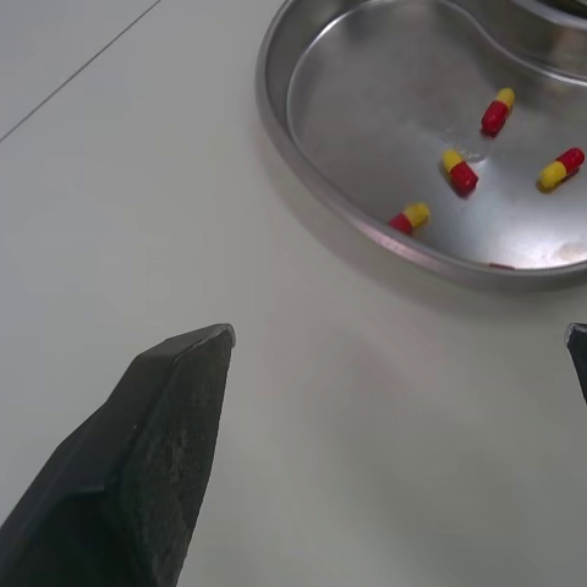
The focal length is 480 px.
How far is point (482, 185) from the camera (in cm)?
19.7
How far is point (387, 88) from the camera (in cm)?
22.0
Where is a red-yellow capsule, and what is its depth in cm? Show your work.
Pixel: (498, 113)
Endpoints: (486, 132), (511, 89)
Span in the image = sqrt((511 - 486)**2 + (132 - 89)**2) = 50 px
Real span ~ 2.1 cm
Depth = focal length * real span / span in the image = 480 * 2.1 / 50 = 20.2 cm
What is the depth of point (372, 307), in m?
0.182
